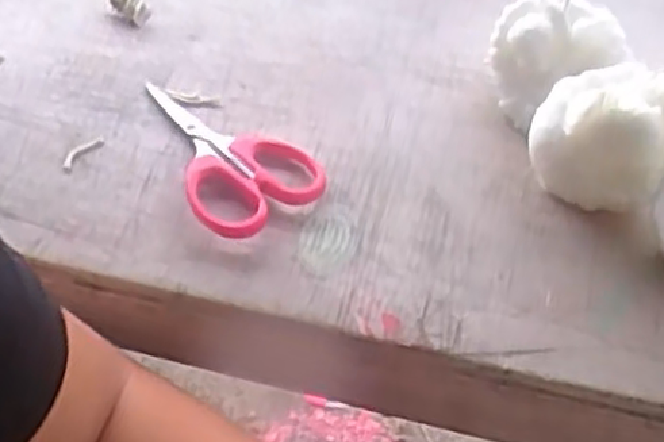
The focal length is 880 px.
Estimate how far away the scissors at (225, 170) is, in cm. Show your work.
Edges: (146, 91), (323, 169)
Real size across the line of sight ≈ 9.3 cm
Apparent size = sqrt((323 - 146)^2 + (169 - 91)^2) = 193 px
Depth = focal length * real size / apparent size = 880 * 9.3 / 193 = 42.4 cm
